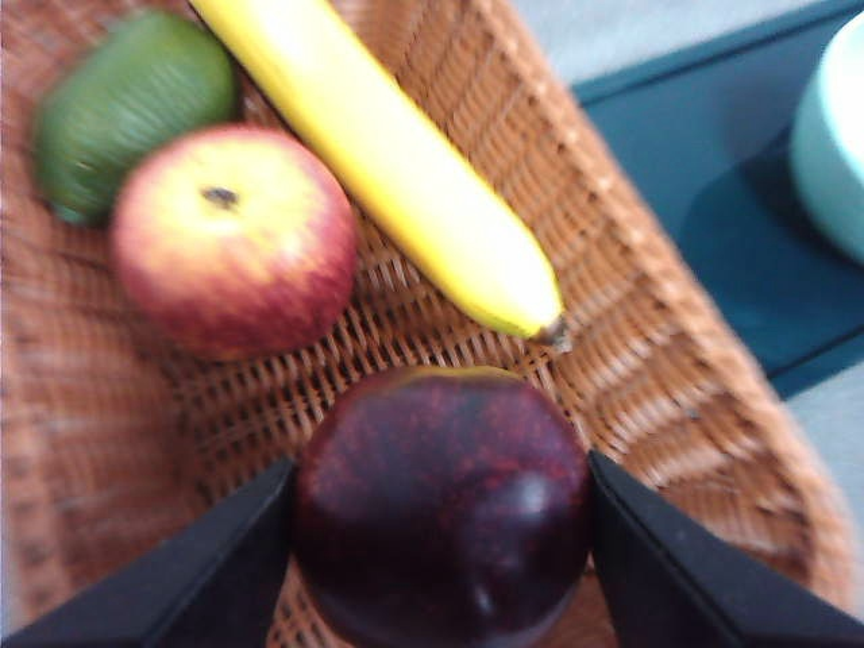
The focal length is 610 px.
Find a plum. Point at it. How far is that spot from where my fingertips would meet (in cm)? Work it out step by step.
Where the fingertips would meet: pixel (447, 472), depth ~ 12.3 cm
Plum: pixel (442, 529), depth ~ 9.7 cm
Forward = object depth - fingertip depth = 9.7 - 12.3 = -2.6 cm
Right of the fingertips ~ -0.1 cm
Down from the fingertips ~ 0.3 cm
Distance = sqrt(forward**2 + right**2 + down**2) = sqrt((-2.6)**2 + (-0.1)**2 + 0.3**2) = 2.6 cm
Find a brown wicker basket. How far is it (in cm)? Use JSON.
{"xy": [127, 432], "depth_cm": 18.7}
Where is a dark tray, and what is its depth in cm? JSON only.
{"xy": [694, 122], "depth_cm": 28.3}
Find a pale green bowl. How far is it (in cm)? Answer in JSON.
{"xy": [829, 120], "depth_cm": 22.7}
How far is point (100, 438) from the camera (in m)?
0.177
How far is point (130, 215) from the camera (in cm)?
17.0
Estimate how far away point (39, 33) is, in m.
0.217
